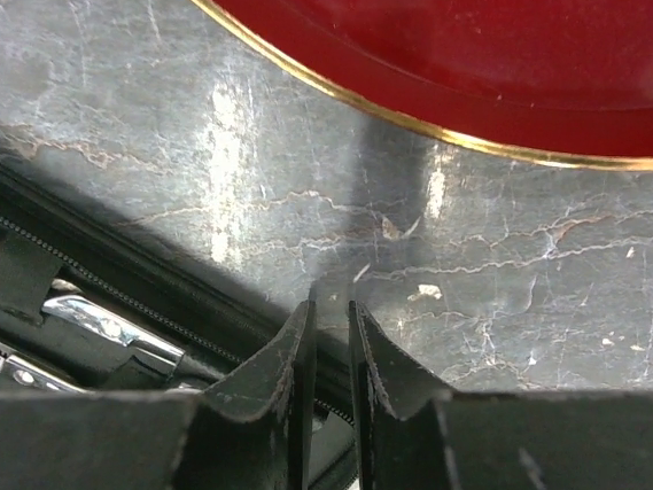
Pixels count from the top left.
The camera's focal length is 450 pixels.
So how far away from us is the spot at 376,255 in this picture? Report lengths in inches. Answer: Roughly 5.7 in
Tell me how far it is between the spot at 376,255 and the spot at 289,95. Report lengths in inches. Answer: Roughly 2.2 in
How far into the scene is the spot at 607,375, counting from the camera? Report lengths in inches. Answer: Roughly 6.1 in
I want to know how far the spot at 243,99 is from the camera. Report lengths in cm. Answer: Roughly 13.0 cm
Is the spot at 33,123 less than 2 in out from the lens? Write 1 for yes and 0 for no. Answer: 0
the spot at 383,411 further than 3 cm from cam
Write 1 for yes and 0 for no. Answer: 1
